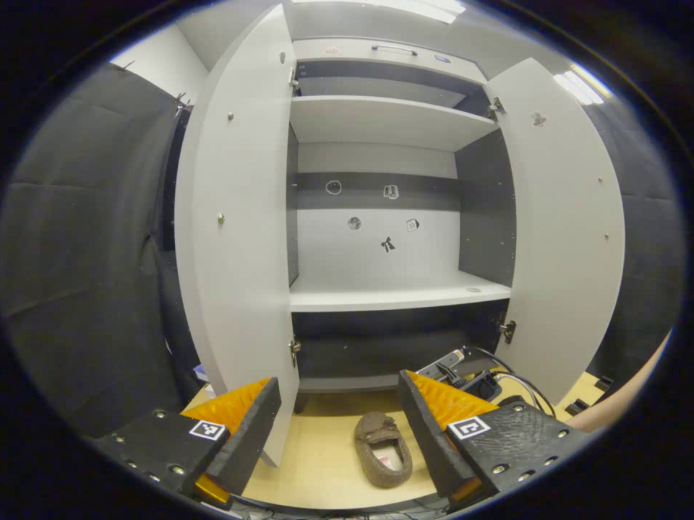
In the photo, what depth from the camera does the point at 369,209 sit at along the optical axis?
2.040 feet

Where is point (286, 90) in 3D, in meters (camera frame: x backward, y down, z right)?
(-0.296, -0.347, -0.101)

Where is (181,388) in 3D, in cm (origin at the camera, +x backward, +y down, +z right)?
(-80.8, 78.6, -87.6)

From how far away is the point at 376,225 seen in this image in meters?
0.63

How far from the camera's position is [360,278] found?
0.65 metres

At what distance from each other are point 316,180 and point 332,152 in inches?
4.24

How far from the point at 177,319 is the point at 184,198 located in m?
1.05

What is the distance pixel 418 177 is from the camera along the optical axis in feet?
2.03

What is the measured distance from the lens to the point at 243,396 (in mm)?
105

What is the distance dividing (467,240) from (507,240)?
0.17 meters

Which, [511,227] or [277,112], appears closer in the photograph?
[277,112]

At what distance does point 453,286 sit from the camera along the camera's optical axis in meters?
0.49

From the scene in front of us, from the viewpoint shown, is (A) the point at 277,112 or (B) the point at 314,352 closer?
(A) the point at 277,112

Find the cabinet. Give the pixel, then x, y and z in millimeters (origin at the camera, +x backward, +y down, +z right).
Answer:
(390, 217), at (-630, -134, 121)

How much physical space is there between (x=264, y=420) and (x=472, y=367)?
1.689 ft

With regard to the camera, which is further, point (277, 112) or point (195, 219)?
point (277, 112)

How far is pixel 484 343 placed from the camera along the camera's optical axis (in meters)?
0.49

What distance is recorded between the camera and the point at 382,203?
2.042 ft
